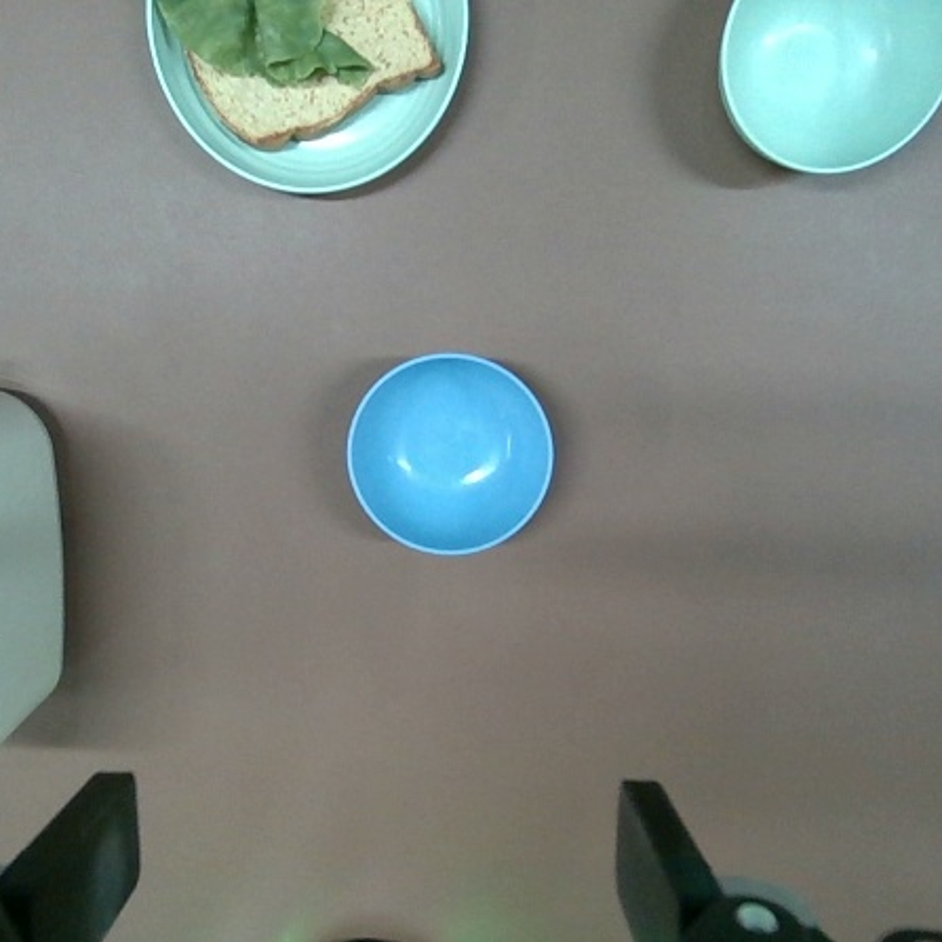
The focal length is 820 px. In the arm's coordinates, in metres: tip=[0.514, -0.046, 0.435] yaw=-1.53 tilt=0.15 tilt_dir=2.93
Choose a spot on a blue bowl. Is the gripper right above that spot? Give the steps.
Blue bowl: pixel (449, 433)
Spot straight below the gripper: (437, 464)
Gap right in the picture ≈ 0.009 m
Gap up in the picture ≈ 0.022 m
Picture right, in the arm's axes = (cos(yaw), sin(yaw)) = (cos(-1.53), sin(-1.53)) = (0.041, -0.999)
Picture up, in the arm's axes = (-sin(yaw), cos(yaw)) = (0.999, 0.041)
Move = gap right * picture right + gap up * picture up = 0.009 * (0.041, -0.999) + 0.022 * (0.999, 0.041) = (0.022, -0.008) m
Goal = tip + move = (0.514, -0.046) + (0.022, -0.008) = (0.536, -0.054) m
Distance to move = sqrt(0.022^2 + (-0.008)^2) = 0.023 m
Lined up (within 0.02 m)? 0.023 >= 0.02, so no
